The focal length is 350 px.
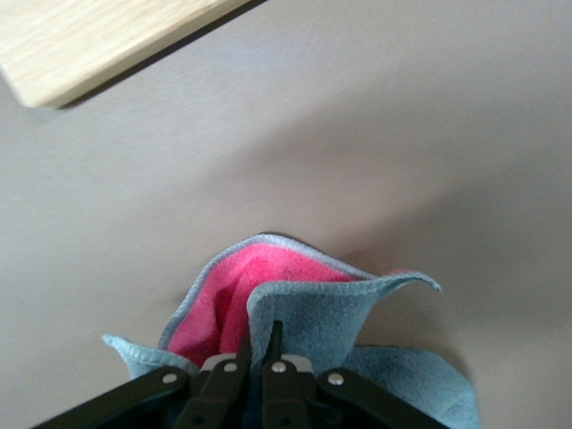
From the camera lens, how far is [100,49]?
0.509ft

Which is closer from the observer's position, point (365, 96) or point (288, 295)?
point (288, 295)

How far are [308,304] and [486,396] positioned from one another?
5.60 inches

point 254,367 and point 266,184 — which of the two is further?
point 266,184

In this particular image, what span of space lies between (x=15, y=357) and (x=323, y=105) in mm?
234

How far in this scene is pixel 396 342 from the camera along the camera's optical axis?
197 mm

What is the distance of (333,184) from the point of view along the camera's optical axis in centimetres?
17.7

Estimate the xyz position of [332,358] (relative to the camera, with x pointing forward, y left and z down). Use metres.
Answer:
(0.163, -0.021, 0.068)

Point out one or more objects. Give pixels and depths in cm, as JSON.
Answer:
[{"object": "cloth", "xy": [357, 312], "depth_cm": 15.7}]

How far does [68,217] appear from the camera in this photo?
0.611 feet

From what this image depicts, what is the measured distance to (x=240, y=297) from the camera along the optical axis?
0.170 meters

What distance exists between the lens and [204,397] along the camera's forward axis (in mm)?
95

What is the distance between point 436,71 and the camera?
6.38 inches

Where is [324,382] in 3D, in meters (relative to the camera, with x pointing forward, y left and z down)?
(0.109, -0.012, 0.053)

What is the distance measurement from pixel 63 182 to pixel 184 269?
0.256 ft

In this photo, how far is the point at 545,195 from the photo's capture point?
0.174 m
